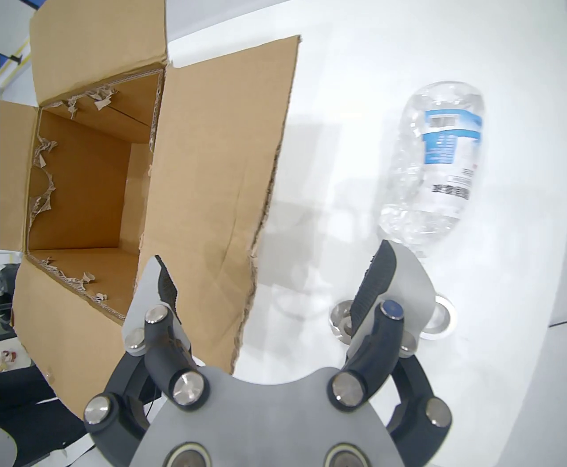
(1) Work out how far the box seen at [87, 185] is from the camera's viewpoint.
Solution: 372 millimeters
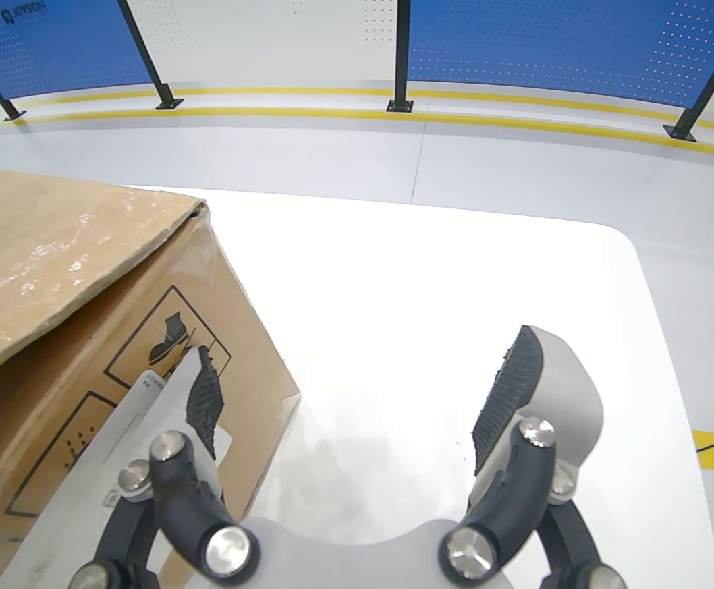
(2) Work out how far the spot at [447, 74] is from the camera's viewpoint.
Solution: 1755 millimeters
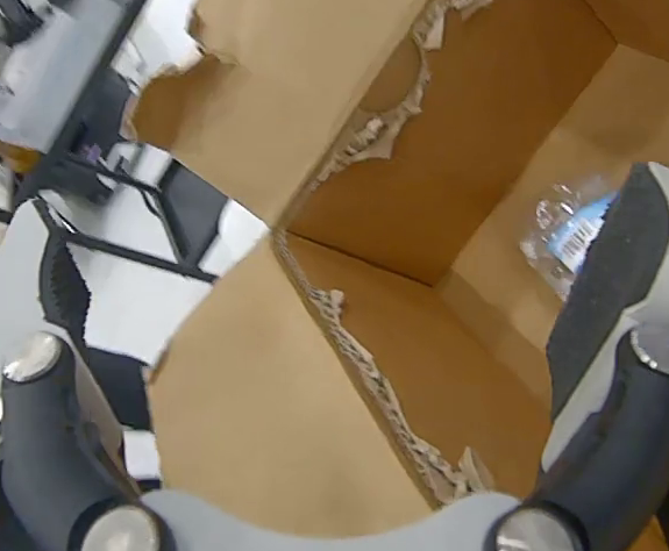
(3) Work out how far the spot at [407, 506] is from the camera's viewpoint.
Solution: 232 millimeters
